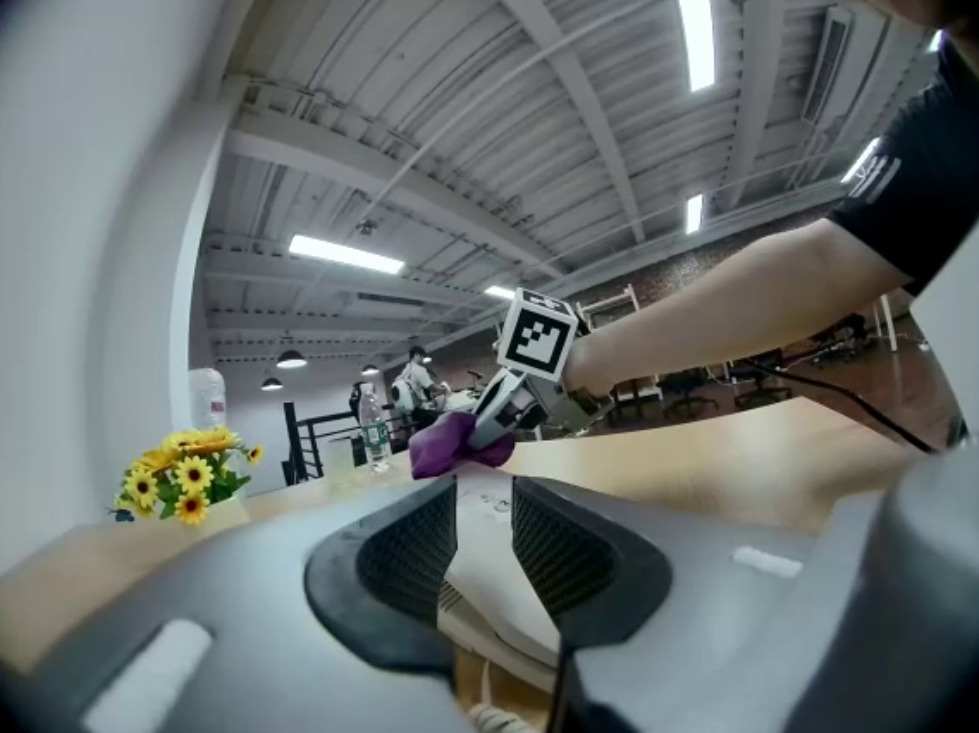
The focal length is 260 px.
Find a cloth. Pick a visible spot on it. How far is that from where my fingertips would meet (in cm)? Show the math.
Where the fingertips would meet: at (495, 478), depth ≈ 11.0 cm
Cloth: at (436, 449), depth ≈ 28.5 cm
Ahead = object depth − fingertip depth = 28.5 − 11.0 = 17.5 cm
Right of the fingertips ≈ -5.6 cm
Down from the fingertips ≈ 5.0 cm
Total distance = √(ahead² + right² + down²) = √(17.5² + (-5.6)² + 5.0²) = 19.0 cm
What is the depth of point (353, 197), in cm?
222.1
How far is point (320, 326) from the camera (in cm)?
451.8
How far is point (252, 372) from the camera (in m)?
4.411
